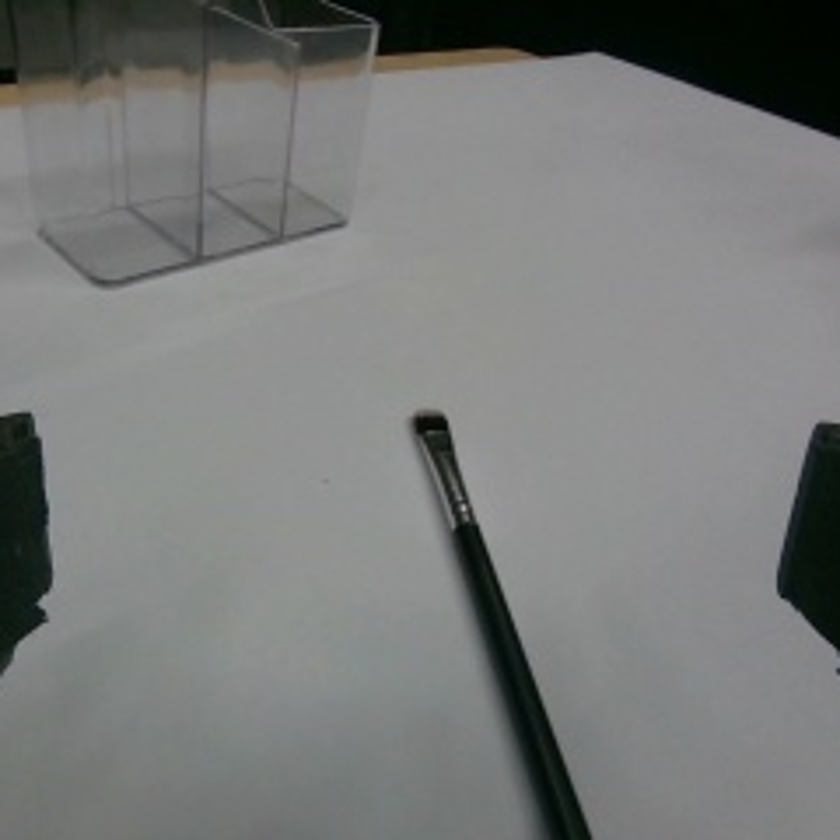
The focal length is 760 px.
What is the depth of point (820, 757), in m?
0.172
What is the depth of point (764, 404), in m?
0.284
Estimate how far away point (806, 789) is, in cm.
16.6
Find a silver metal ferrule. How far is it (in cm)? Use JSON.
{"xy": [439, 446], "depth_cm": 23.7}
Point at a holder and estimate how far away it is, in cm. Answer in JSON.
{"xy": [197, 96], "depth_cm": 26.3}
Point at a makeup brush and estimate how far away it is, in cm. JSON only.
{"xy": [516, 691], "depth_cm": 17.3}
